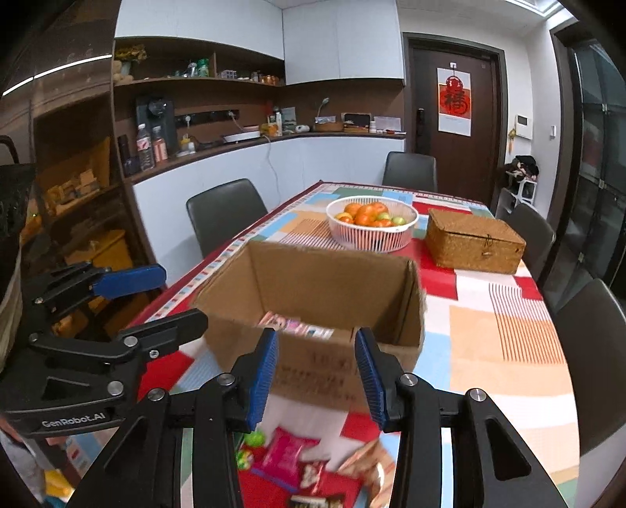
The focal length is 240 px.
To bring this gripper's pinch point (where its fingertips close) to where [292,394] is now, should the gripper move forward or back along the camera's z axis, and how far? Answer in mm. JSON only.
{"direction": "forward", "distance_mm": 140}

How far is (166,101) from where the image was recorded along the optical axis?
0.97 meters

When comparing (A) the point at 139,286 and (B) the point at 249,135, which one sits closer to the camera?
(A) the point at 139,286

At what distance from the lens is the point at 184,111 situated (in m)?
1.19

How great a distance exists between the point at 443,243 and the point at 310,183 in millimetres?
1815

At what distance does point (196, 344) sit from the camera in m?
0.36

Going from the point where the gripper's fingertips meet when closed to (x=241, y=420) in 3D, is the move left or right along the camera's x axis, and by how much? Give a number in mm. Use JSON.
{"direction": "left", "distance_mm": 25}

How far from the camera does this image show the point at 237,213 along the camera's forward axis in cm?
97.5

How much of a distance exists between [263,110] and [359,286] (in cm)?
233.0

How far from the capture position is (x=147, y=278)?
0.468 feet

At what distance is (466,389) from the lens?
0.27 m

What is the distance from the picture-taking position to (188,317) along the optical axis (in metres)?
0.11

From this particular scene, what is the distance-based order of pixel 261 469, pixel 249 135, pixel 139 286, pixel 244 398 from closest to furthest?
pixel 244 398 < pixel 139 286 < pixel 261 469 < pixel 249 135

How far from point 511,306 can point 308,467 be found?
1.580 ft

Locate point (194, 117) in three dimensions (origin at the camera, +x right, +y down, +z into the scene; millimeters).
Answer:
(-848, -1052, 1273)

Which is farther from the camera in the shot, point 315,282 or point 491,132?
point 491,132

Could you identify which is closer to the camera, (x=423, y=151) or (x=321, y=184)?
(x=321, y=184)

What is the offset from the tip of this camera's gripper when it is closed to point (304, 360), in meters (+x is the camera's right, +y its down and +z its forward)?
(-0.012, 0.046, 0.079)

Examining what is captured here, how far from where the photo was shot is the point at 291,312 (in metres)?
0.39

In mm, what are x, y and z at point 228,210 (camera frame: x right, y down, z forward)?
(-367, -244, 944)

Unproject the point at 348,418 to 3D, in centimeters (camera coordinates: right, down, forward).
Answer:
(4.0, 18.7, 26.0)

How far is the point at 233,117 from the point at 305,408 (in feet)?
6.70

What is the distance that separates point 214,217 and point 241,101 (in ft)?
4.81

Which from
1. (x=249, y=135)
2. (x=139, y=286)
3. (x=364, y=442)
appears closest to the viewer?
(x=139, y=286)

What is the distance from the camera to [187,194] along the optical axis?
101.7 centimetres

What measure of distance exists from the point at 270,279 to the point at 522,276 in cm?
61.6

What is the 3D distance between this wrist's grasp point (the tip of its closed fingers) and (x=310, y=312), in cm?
24.9
